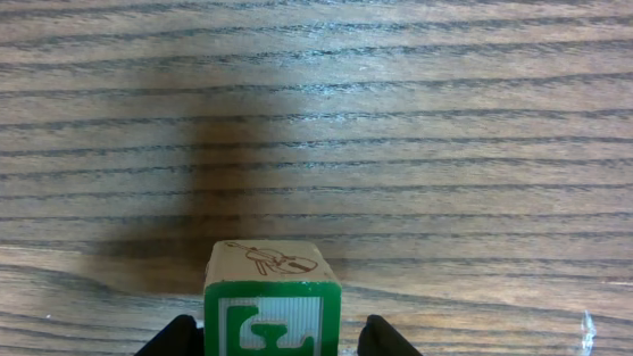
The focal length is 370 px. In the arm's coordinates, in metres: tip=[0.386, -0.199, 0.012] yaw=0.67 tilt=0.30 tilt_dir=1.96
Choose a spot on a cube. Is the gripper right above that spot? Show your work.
Cube: pixel (273, 291)
Spot straight below the gripper: (266, 336)
Gap right in the picture ≈ 0.000 m
Gap up in the picture ≈ 0.018 m
Picture right, in the arm's axes = (cos(yaw), sin(yaw)) = (cos(0.67), sin(0.67)) = (0.784, 0.621)
Picture up, in the arm's axes = (-sin(yaw), cos(yaw)) = (-0.621, 0.784)
Move = gap right · picture right + gap up · picture up = 0.000 · (0.784, 0.621) + 0.018 · (-0.621, 0.784) = (-0.011, 0.014) m
New position = tip + move = (0.386, -0.199) + (-0.011, 0.014) = (0.375, -0.185) m
Distance to move = √((-0.011)² + 0.014²) = 0.018 m
Lined up (within 0.02 m)? 0.018 < 0.02, so yes
